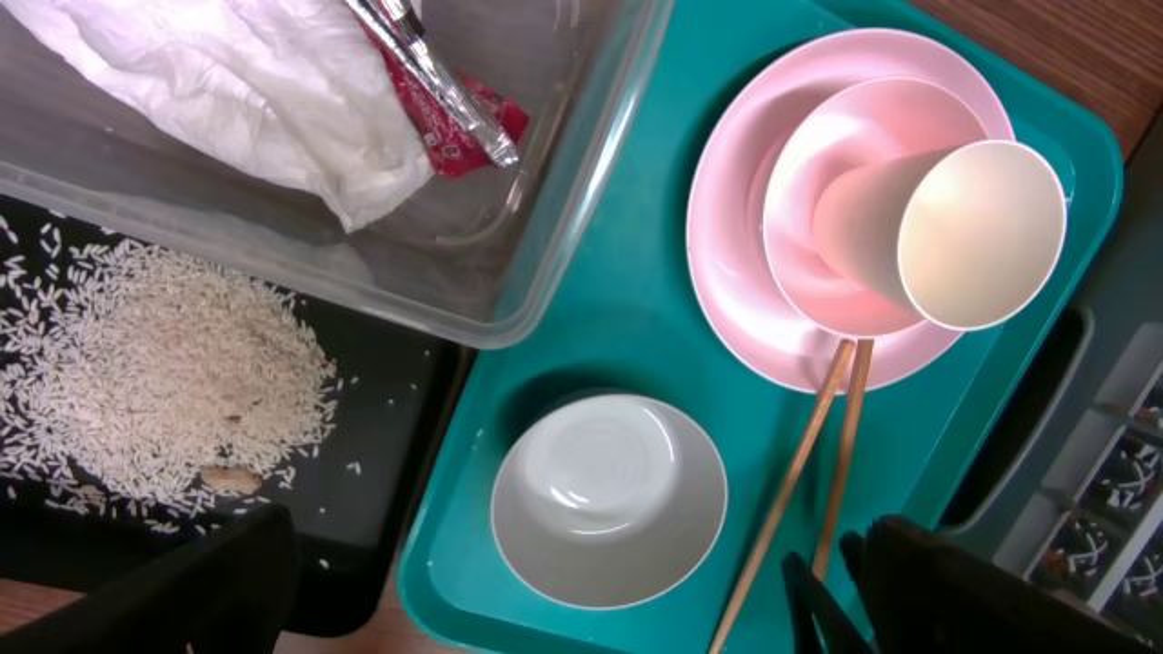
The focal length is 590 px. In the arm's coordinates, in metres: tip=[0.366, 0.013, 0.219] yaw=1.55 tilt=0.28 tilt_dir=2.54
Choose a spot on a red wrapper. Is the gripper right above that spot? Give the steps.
Red wrapper: at (446, 118)
Spot straight below the gripper: (530, 347)
Offset right in the picture ≈ -0.032 m
Offset up in the picture ≈ 0.085 m
Picture right, in the arm's axes = (cos(yaw), sin(yaw)) = (cos(1.55), sin(1.55)) = (0.021, 1.000)
Picture up, in the arm's axes = (-sin(yaw), cos(yaw)) = (-1.000, 0.021)
Move = offset right · picture right + offset up · picture up = -0.032 · (0.021, 1.000) + 0.085 · (-1.000, 0.021) = (-0.086, -0.030) m
Target = tip + move = (0.366, 0.013) + (-0.086, -0.030) = (0.280, -0.017) m
Length of the move = √((-0.086)² + (-0.030)²) = 0.091 m
Lined up (within 0.02 m)? 0.091 ≥ 0.02, so no
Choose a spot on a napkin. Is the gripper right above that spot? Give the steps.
Napkin: at (220, 91)
Spot straight below the gripper: (530, 347)
Offset right in the picture ≈ -0.120 m
Offset up in the picture ≈ 0.093 m
Picture right, in the arm's axes = (cos(yaw), sin(yaw)) = (cos(1.55), sin(1.55)) = (0.021, 1.000)
Picture up, in the arm's axes = (-sin(yaw), cos(yaw)) = (-1.000, 0.021)
Move = offset right · picture right + offset up · picture up = -0.120 · (0.021, 1.000) + 0.093 · (-1.000, 0.021) = (-0.096, -0.118) m
Target = tip + move = (0.366, 0.013) + (-0.096, -0.118) = (0.270, -0.105) m
Length of the move = √((-0.096)² + (-0.118)²) = 0.152 m
Lined up (within 0.02 m)? 0.152 ≥ 0.02, so no
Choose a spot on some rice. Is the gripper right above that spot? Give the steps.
Rice: at (148, 380)
Spot straight below the gripper: (530, 347)
Offset right in the picture ≈ -0.185 m
Offset up in the picture ≈ -0.039 m
Picture right, in the arm's axes = (cos(yaw), sin(yaw)) = (cos(1.55), sin(1.55)) = (0.021, 1.000)
Picture up, in the arm's axes = (-sin(yaw), cos(yaw)) = (-1.000, 0.021)
Move = offset right · picture right + offset up · picture up = -0.185 · (0.021, 1.000) + (-0.039) · (-1.000, 0.021) = (0.035, -0.186) m
Target = tip + move = (0.366, 0.013) + (0.035, -0.186) = (0.401, -0.173) m
Length of the move = √(0.035² + (-0.186)²) = 0.189 m
Lined up (within 0.02 m)? 0.189 ≥ 0.02, so no
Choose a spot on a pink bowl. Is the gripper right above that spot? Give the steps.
Pink bowl: at (800, 177)
Spot straight below the gripper: (530, 347)
Offset right in the picture ≈ 0.148 m
Offset up in the picture ≈ 0.064 m
Picture right, in the arm's axes = (cos(yaw), sin(yaw)) = (cos(1.55), sin(1.55)) = (0.021, 1.000)
Picture up, in the arm's axes = (-sin(yaw), cos(yaw)) = (-1.000, 0.021)
Move = offset right · picture right + offset up · picture up = 0.148 · (0.021, 1.000) + 0.064 · (-1.000, 0.021) = (-0.061, 0.149) m
Target = tip + move = (0.366, 0.013) + (-0.061, 0.149) = (0.305, 0.162) m
Length of the move = √((-0.061)² + 0.149²) = 0.161 m
Lined up (within 0.02 m)? 0.161 ≥ 0.02, so no
